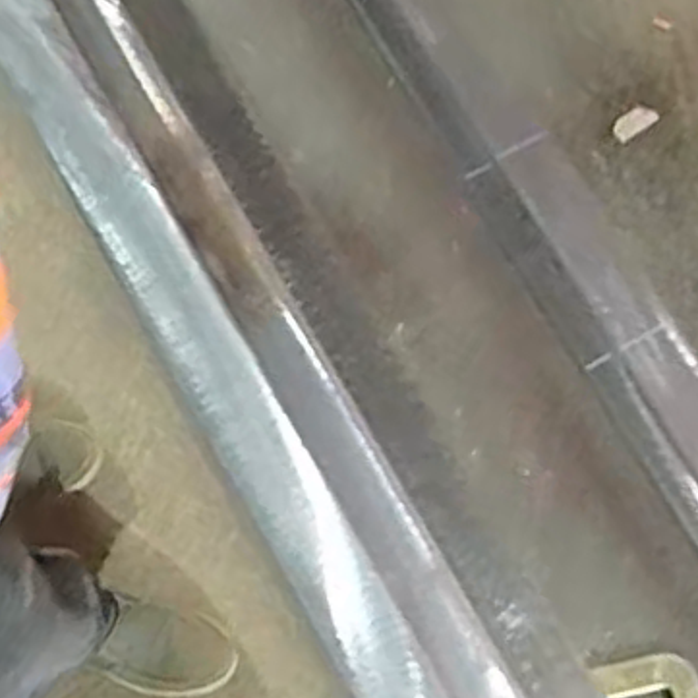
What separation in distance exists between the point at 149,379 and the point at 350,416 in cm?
80.8

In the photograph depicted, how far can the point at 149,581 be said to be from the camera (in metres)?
1.26

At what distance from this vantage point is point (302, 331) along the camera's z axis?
58.2cm

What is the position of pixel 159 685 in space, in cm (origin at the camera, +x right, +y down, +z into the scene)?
(-21.6, 38.4, 121.7)

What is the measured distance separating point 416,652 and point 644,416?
22.5 centimetres

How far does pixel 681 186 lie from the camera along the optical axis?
141.8 centimetres

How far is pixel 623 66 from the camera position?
1.45 meters

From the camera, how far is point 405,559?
1.701ft

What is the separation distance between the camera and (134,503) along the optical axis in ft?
4.22

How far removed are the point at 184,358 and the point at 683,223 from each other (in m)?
1.04

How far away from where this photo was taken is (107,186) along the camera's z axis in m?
0.53

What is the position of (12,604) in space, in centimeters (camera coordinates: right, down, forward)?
(-19.1, 14.5, 60.4)

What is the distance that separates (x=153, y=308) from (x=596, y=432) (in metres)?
0.93

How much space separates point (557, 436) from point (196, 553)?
0.47 metres

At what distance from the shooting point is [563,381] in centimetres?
136.2

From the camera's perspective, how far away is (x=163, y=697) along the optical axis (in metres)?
1.22

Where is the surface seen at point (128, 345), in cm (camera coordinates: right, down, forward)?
(-27.1, -0.4, 133.5)

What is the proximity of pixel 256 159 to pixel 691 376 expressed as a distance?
28.0 centimetres
